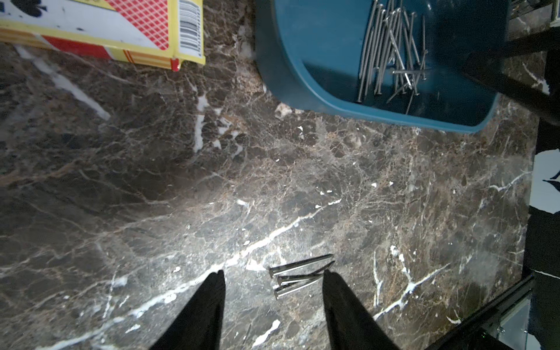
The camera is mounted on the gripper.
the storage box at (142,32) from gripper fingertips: 5.7 in
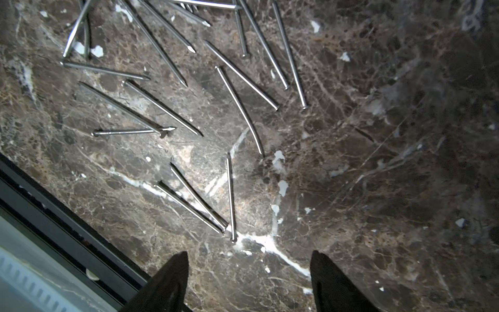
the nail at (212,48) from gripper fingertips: 5.3 in
